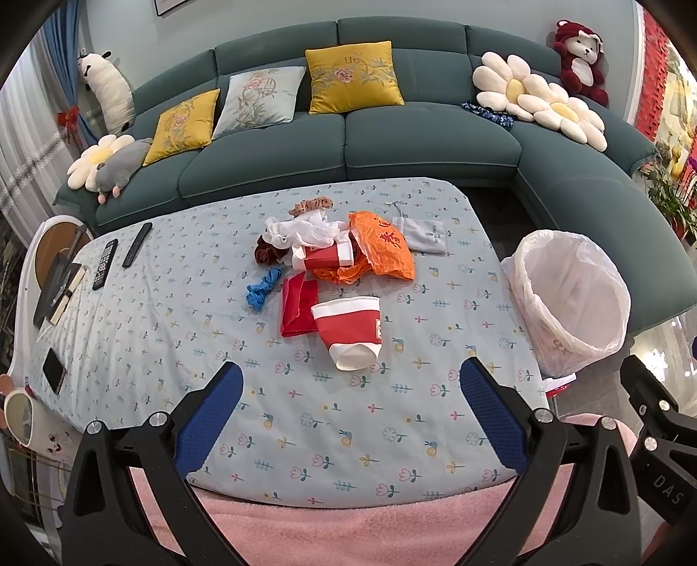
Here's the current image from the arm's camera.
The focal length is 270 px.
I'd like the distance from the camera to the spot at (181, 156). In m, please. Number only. 0.996
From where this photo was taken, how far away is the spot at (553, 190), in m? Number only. 0.644
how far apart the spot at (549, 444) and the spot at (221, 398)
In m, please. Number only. 0.114
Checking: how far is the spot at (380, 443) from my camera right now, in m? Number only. 0.259
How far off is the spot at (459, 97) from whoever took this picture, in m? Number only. 1.060
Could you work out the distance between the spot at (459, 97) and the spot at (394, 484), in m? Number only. 1.534
